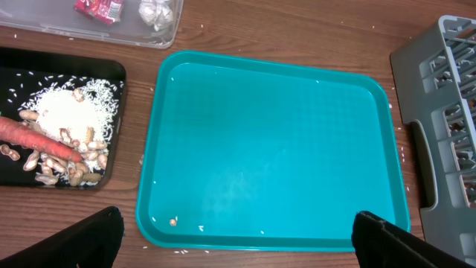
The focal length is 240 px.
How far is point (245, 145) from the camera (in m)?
0.384
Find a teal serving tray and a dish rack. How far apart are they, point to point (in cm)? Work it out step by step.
Teal serving tray: pixel (271, 155), depth ≈ 38.7 cm
Dish rack: pixel (433, 63), depth ≈ 41.1 cm
Gap in the image plane ≈ 32.2 cm
Depth gap = 41.1 - 38.7 = 2.4 cm
Straight-line distance = √(gap in the image plane² + depth gap²) = √(32.2² + 2.4²) = 32.3 cm
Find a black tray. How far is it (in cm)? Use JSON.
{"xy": [20, 62], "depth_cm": 34.8}
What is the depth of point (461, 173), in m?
0.351
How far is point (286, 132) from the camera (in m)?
0.403
